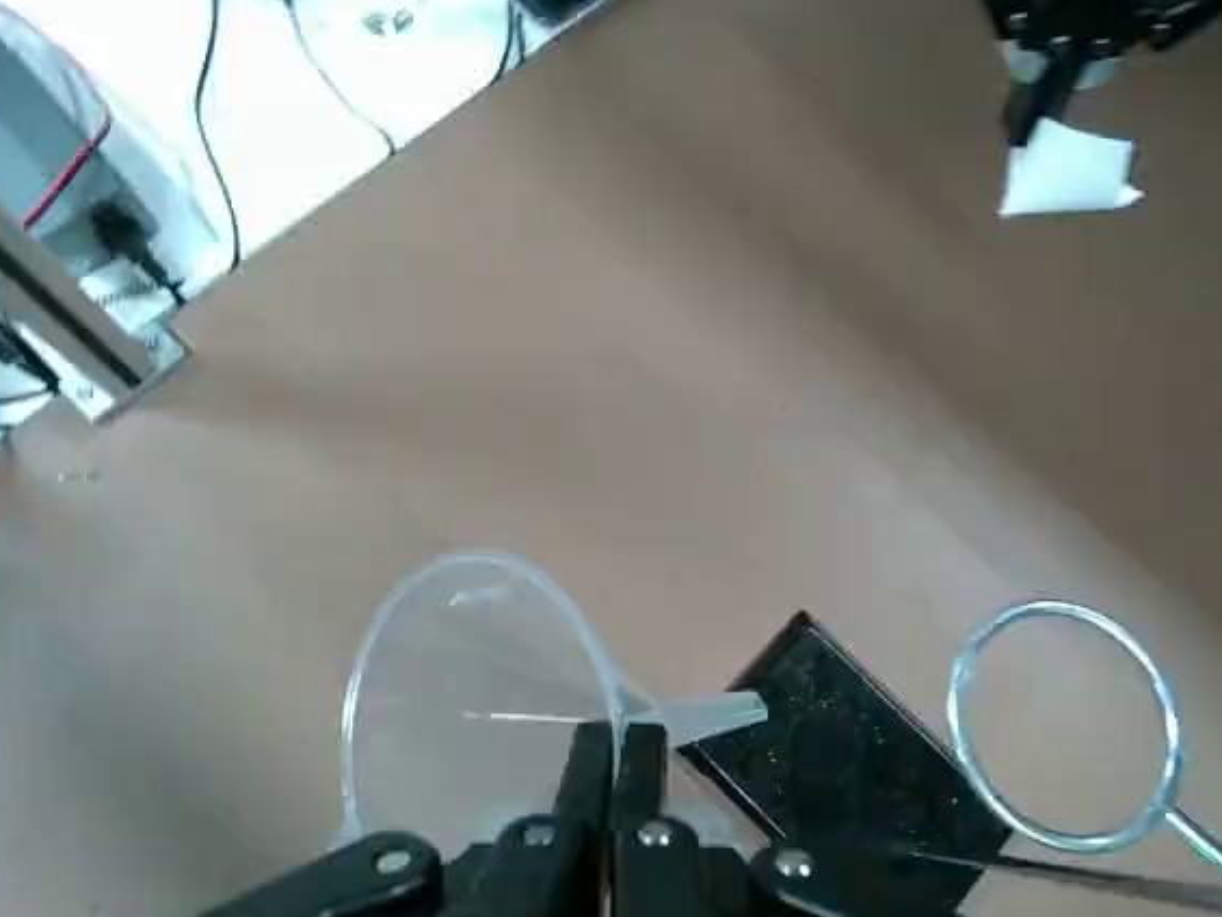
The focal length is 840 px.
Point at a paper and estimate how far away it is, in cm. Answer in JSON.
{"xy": [1065, 171], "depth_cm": 32.8}
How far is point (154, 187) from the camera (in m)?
0.673
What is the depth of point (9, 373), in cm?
60.8
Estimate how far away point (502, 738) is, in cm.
23.3
